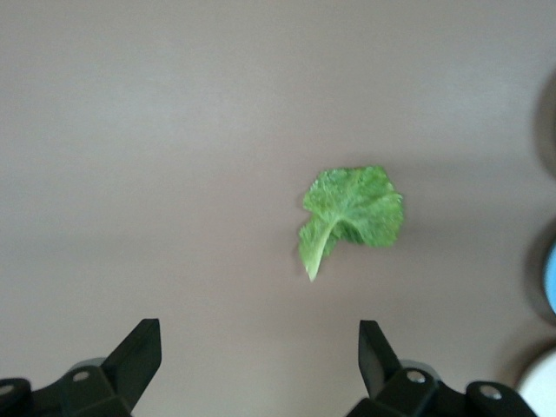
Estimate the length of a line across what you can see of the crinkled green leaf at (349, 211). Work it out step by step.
Physical span: about 14.1 cm
Endpoints: (298, 234), (395, 191)
Span in pixels = sqrt((395 - 298)^2 + (234 - 191)^2) = 106 px
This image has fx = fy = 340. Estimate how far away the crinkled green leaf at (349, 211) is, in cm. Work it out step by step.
Distance from the camera = focal length * physical span / span in pixels = 340 * 14.1 / 106 = 45.2 cm
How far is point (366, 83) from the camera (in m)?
0.428
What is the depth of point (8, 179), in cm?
46.7
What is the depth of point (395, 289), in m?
0.486
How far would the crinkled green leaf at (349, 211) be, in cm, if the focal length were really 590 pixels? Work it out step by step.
Distance from the camera = focal length * physical span / span in pixels = 590 * 14.1 / 106 = 78.5 cm
